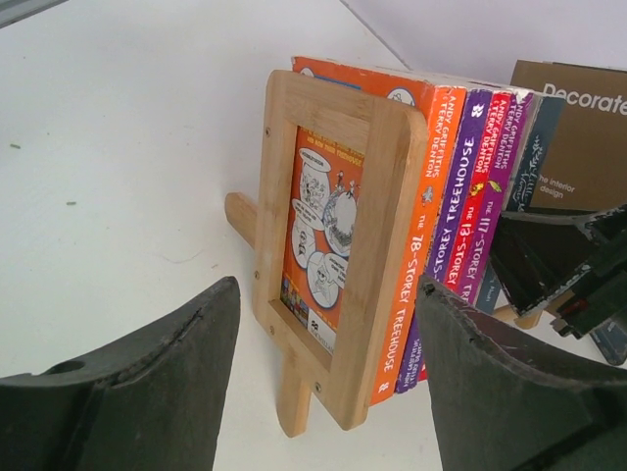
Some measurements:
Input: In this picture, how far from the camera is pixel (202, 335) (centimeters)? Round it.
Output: It's 11 cm away.
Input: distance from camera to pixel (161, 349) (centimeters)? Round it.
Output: Approximately 9 cm.
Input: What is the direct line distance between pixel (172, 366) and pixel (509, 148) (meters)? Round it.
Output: I get 0.22 m.
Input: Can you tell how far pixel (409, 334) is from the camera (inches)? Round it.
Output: About 10 in from the camera.
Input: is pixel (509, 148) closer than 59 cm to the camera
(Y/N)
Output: Y
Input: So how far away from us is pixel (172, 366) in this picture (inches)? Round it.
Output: About 3 in from the camera.
